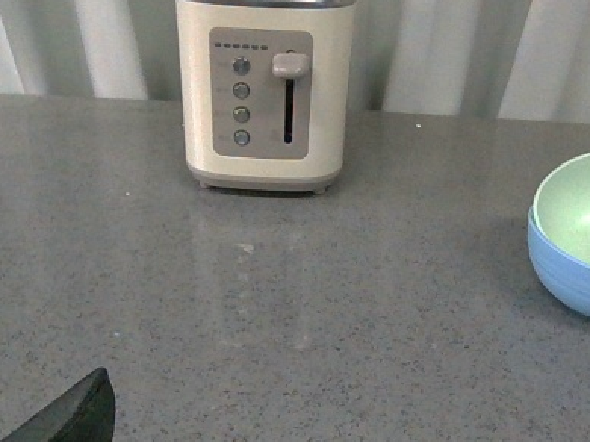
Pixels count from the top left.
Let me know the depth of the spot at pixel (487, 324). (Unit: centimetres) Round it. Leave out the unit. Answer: 41
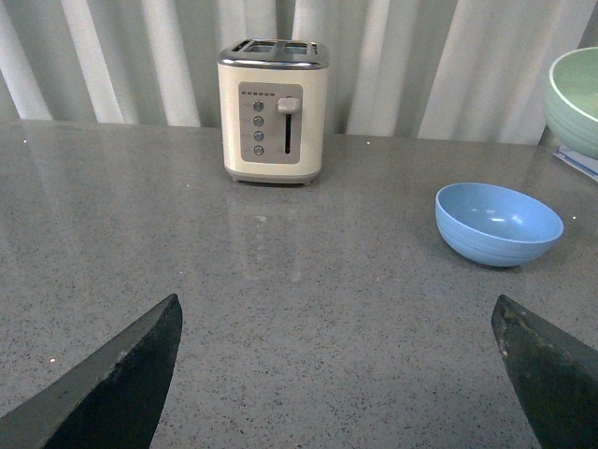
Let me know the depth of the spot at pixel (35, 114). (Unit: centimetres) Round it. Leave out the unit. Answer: 80
